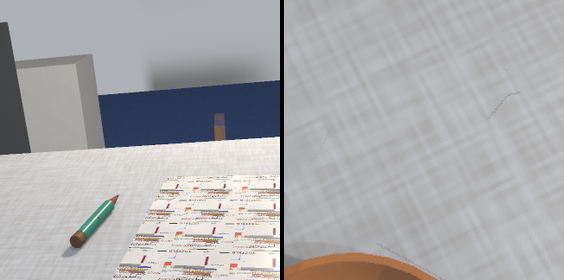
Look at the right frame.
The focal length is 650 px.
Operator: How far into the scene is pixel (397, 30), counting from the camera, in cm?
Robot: Maybe 30.0 cm.
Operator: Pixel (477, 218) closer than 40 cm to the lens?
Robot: Yep
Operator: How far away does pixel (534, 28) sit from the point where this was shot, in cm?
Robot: Estimated at 30.7 cm.
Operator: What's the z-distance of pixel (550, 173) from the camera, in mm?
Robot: The depth is 292 mm.
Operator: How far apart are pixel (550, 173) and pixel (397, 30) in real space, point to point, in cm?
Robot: 9.3 cm
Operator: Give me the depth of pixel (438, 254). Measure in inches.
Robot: 11.0 in, roughly.
